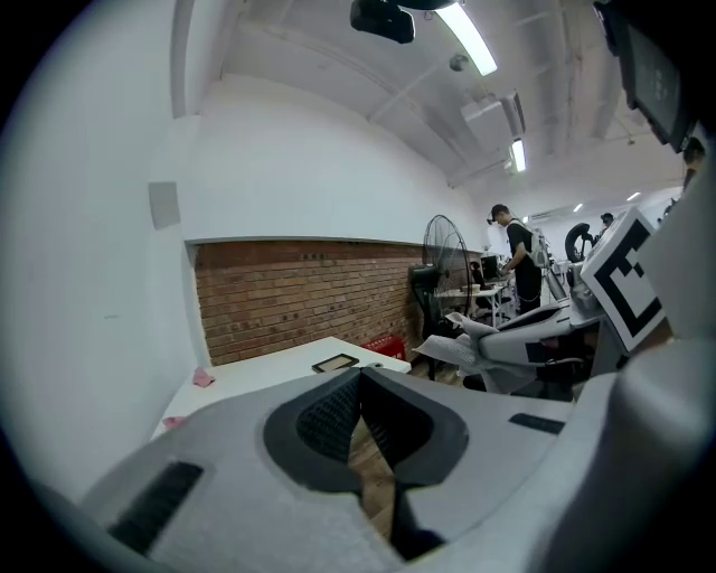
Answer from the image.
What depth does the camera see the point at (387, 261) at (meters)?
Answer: 1.75 m
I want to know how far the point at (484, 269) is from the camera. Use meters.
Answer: 3.04 m
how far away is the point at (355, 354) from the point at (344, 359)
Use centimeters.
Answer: 7 cm
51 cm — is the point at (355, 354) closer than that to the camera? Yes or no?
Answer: no
